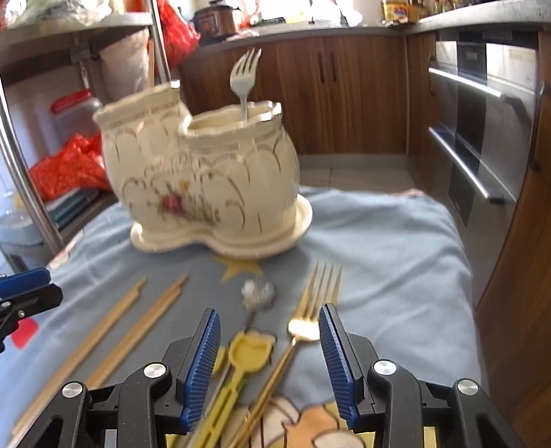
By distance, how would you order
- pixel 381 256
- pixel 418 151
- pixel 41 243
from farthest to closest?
1. pixel 418 151
2. pixel 41 243
3. pixel 381 256

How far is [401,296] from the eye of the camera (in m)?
0.19

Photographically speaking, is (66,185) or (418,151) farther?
(418,151)

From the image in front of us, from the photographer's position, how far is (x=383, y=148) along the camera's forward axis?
1450 mm

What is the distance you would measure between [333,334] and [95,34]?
873 millimetres

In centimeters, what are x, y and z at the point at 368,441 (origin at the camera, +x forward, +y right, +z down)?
(11.0, 4.8, 10.9)

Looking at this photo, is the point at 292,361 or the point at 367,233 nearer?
the point at 292,361

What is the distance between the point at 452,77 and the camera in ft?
1.87

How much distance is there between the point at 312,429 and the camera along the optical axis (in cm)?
12.2

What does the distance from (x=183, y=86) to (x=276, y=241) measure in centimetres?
156.1

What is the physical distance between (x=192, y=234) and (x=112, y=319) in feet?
0.34

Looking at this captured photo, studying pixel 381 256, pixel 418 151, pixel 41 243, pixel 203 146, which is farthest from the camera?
pixel 418 151

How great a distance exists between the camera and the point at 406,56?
3.732 feet

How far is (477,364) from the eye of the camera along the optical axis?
0.430 ft

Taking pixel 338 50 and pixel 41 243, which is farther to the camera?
pixel 338 50

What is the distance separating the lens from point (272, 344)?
173 millimetres

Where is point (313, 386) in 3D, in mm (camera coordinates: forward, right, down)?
(144, 22, 92)

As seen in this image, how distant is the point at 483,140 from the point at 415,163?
78.8 centimetres

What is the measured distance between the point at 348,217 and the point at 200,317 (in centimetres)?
16.2

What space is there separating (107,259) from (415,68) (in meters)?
1.33

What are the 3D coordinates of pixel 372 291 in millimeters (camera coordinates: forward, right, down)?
(195, 70, 48)

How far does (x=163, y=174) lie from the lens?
20.9cm

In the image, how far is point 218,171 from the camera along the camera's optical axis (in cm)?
18.9
